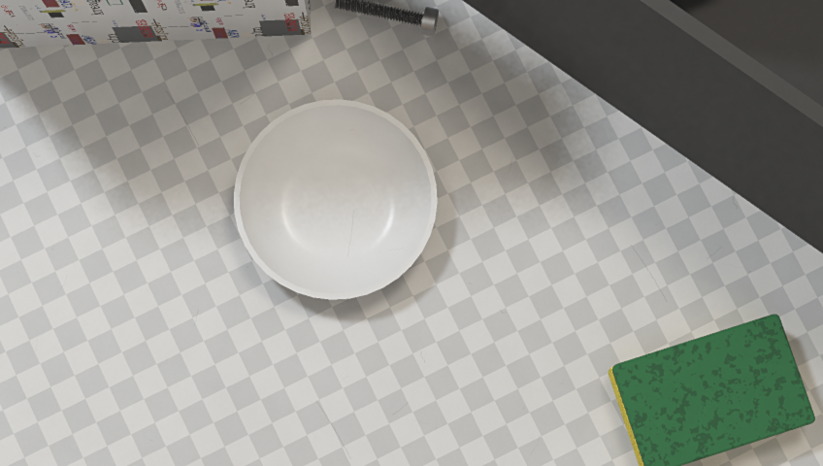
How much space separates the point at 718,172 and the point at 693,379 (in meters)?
0.11

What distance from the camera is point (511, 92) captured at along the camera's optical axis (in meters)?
0.91

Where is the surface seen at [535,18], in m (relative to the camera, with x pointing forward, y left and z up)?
(0.867, -0.063, 0.110)

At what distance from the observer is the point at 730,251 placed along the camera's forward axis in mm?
900

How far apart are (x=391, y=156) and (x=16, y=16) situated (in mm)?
207

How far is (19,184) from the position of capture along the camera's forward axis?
0.90 meters

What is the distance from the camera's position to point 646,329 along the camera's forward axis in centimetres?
89.3

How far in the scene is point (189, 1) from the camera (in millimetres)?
851

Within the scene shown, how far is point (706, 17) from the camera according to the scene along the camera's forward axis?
3.012ft

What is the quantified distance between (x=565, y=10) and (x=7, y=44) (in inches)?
12.00

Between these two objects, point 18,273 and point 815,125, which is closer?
point 815,125

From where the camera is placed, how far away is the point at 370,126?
0.90 meters

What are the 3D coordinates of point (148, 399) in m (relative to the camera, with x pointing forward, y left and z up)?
(0.886, 0.138, -0.087)

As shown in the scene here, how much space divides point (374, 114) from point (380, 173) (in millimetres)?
33

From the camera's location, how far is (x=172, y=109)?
0.91 metres

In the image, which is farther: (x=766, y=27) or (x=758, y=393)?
(x=766, y=27)

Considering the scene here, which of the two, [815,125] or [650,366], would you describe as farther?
[650,366]

